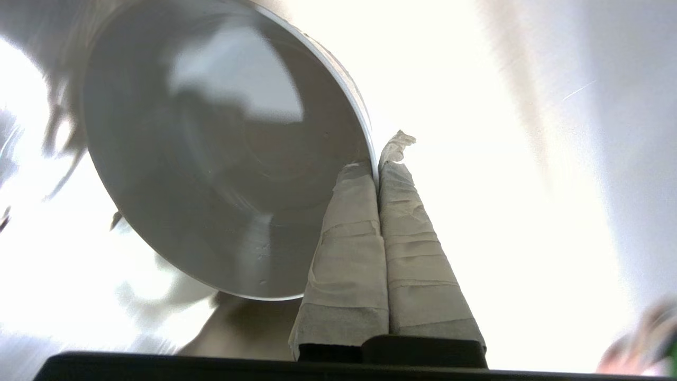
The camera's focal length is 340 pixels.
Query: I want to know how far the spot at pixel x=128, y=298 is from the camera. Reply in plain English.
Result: From where the picture was taken, the spot at pixel x=128, y=298 is about 0.363 metres away.
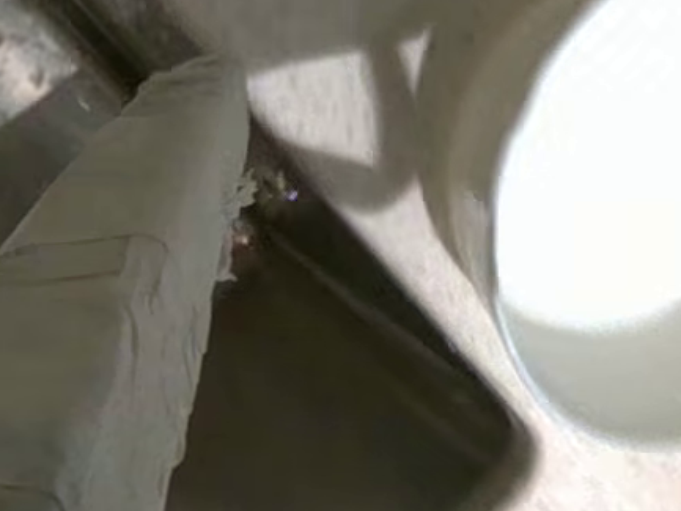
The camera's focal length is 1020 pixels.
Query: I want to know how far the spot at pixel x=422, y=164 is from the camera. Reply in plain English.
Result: From where the picture was taken, the spot at pixel x=422, y=164 is about 0.248 metres away.
